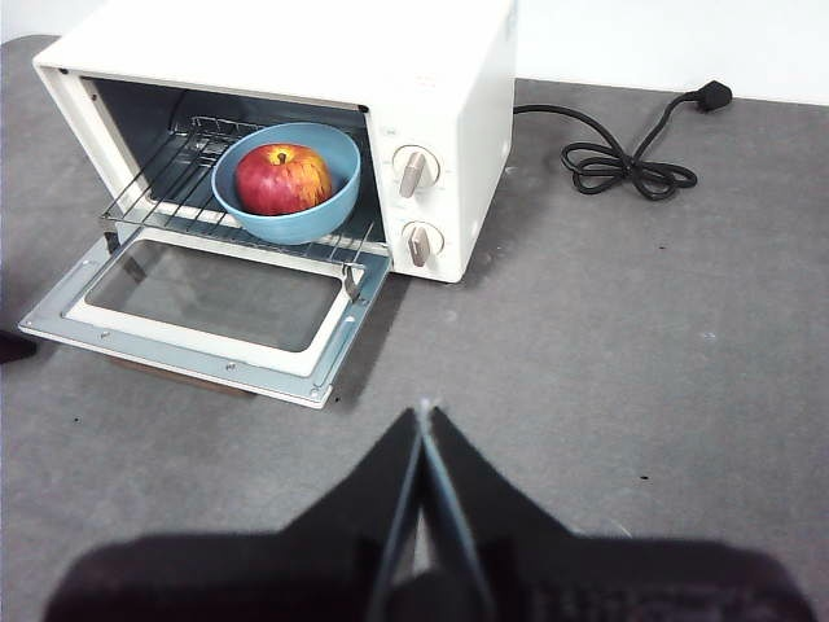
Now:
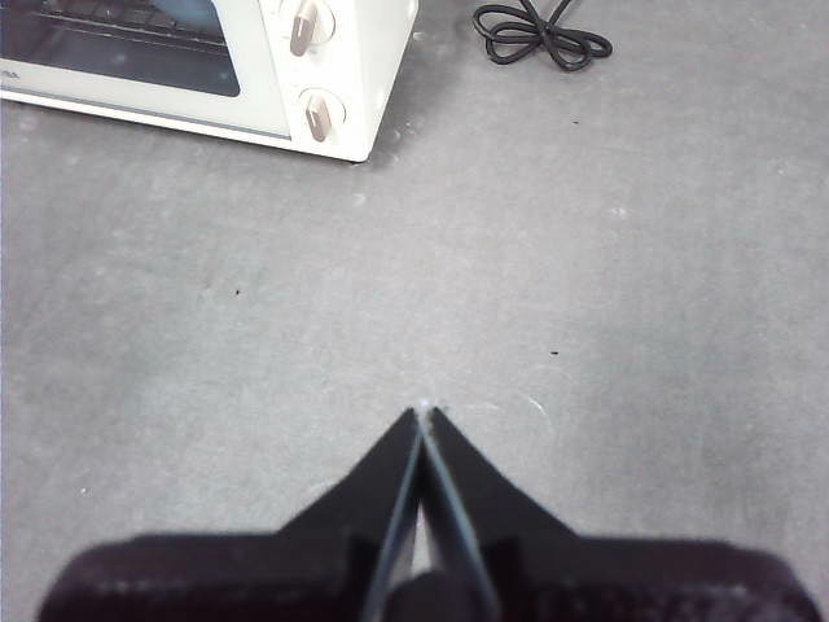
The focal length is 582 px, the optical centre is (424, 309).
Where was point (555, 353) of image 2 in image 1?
[644, 477]
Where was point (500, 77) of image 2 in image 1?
[586, 205]
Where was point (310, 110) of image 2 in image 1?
[412, 240]
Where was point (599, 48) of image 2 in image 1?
[683, 179]
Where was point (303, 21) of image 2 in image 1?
[413, 170]
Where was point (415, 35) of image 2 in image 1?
[507, 170]
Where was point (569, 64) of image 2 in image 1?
[653, 194]
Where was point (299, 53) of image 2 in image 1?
[407, 195]
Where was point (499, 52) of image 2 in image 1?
[585, 184]
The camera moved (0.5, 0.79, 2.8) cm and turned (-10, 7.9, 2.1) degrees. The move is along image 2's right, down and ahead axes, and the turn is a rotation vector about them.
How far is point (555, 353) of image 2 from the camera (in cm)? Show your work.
Match in image 1: (644, 477)
Lens distortion: small
Without the rotation = (644, 477) rotated by (10, -7.9, -2.1) degrees = (554, 361)
Shift in y = 361 - 353 = 8 px, too small to triangulate
Estimated depth ≈ 43.7 cm
